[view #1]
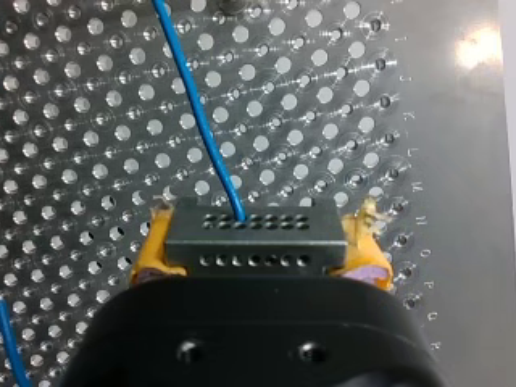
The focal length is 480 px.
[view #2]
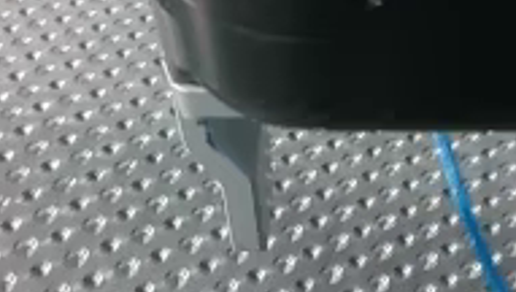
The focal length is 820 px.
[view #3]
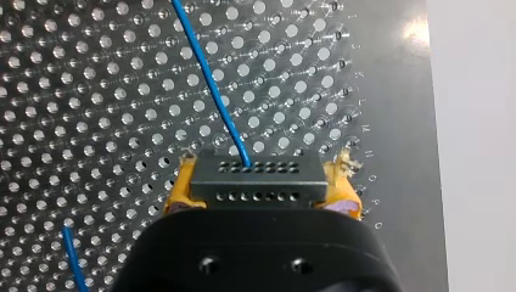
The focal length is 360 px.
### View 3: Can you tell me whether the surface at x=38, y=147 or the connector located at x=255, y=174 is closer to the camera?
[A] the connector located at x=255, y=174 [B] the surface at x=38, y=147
[A]

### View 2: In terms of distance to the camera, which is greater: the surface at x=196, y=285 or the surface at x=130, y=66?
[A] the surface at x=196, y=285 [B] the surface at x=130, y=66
[B]

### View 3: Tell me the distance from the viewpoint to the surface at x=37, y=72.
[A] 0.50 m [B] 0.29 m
[B]

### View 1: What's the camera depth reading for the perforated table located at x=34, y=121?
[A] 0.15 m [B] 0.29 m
[B]

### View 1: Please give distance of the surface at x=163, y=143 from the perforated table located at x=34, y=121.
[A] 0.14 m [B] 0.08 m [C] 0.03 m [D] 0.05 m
[B]

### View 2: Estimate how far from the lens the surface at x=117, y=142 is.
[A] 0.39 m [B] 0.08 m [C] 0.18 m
[A]

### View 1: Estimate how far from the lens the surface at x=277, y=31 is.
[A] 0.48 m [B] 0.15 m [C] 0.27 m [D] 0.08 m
[C]

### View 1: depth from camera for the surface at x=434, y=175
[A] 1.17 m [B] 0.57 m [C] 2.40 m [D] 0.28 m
[D]

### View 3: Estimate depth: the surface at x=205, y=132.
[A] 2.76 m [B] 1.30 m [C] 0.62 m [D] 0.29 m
[D]

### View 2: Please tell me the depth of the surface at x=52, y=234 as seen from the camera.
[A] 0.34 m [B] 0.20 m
[A]

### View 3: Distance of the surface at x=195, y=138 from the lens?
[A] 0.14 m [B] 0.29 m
[B]

